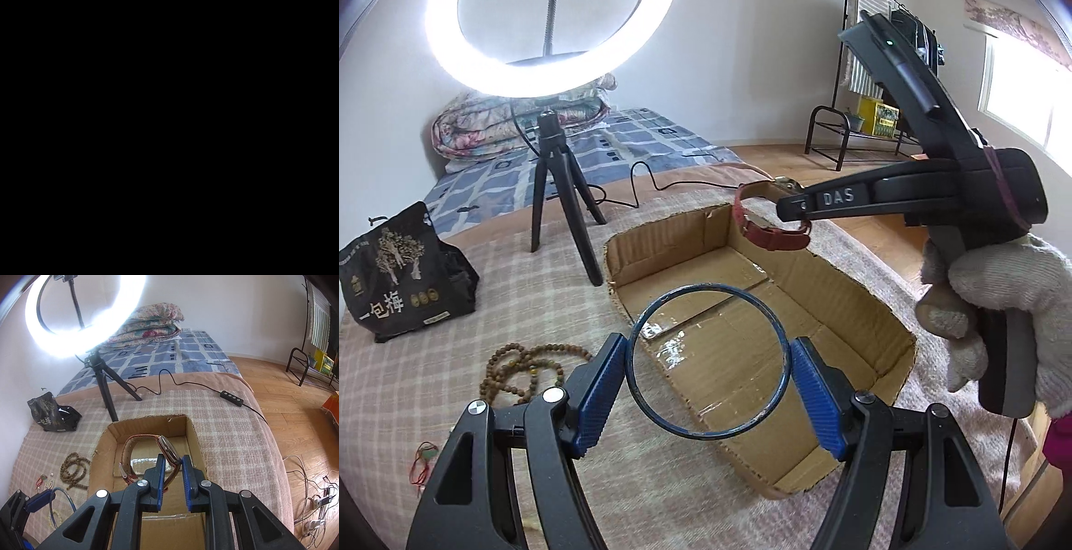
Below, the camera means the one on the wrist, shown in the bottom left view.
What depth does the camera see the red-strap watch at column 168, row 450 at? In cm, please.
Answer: 11.3 centimeters
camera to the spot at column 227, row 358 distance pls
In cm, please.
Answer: 61.4 centimeters
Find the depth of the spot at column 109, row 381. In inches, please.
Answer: 21.5 inches
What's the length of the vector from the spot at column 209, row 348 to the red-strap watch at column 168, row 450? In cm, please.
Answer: 79.8 centimeters
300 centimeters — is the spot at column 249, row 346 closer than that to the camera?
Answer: yes
